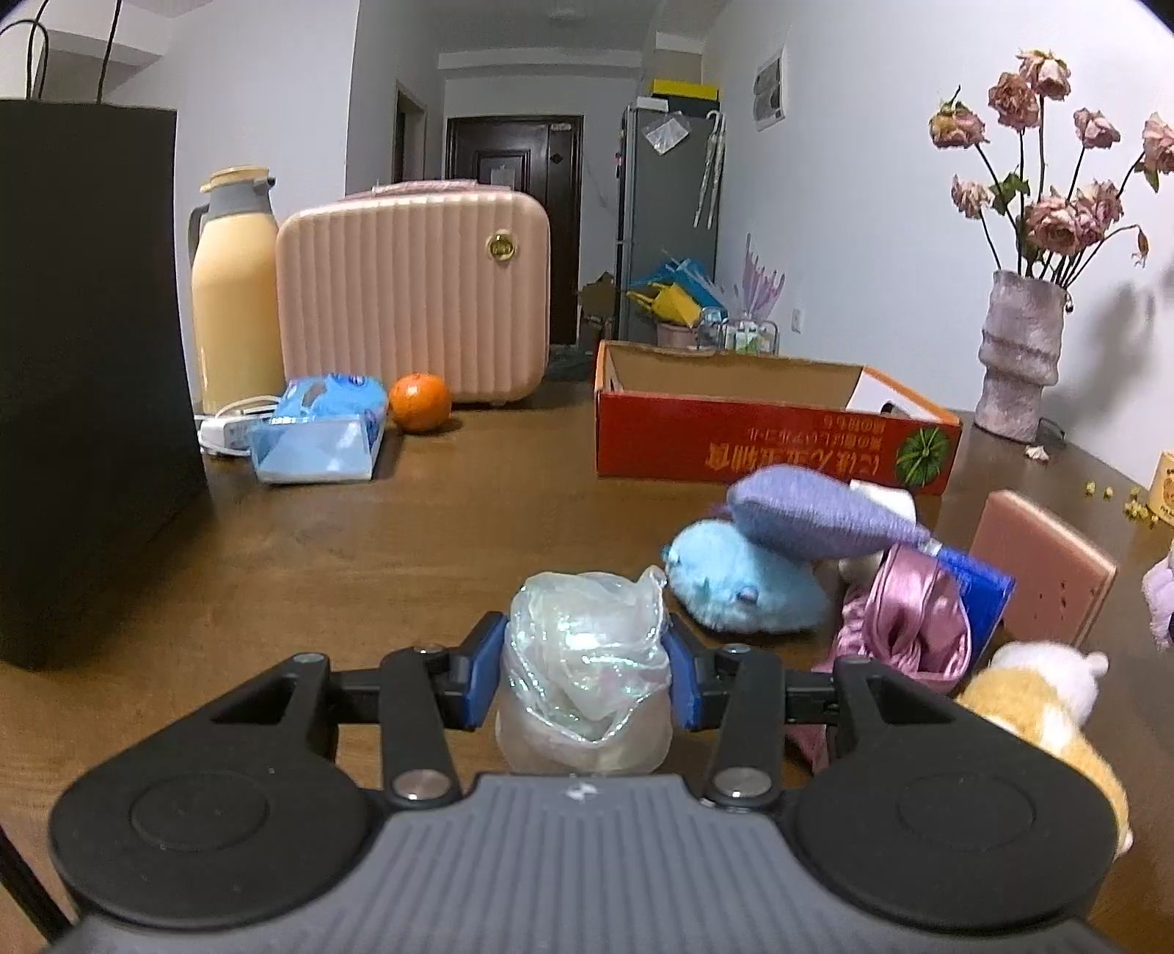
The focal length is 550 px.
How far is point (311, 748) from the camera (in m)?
0.07
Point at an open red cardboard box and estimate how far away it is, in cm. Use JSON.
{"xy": [771, 434], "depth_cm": 41.2}
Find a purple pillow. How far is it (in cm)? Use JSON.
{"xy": [815, 514], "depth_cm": 21.8}
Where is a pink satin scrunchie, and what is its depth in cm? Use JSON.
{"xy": [910, 624], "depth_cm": 18.7}
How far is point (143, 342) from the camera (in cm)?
29.3
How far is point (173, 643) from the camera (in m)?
0.23
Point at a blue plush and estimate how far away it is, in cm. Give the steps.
Position in the image: (742, 588)
Edges: (720, 632), (764, 548)
Span in the image = sqrt((764 - 720)**2 + (632 - 548)**2) = 95 px
Real span ~ 4.6 cm
Distance = focal length * real span / span in the image = 550 * 4.6 / 95 = 26.6 cm
